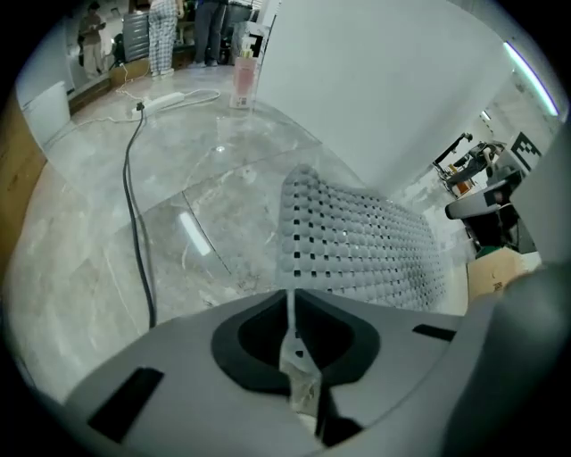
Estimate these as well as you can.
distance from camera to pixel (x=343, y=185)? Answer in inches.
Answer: 13.2
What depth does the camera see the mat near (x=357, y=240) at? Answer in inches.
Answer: 10.1
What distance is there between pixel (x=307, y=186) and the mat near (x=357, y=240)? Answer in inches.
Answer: 5.9
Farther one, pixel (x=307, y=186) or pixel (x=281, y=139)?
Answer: pixel (x=281, y=139)
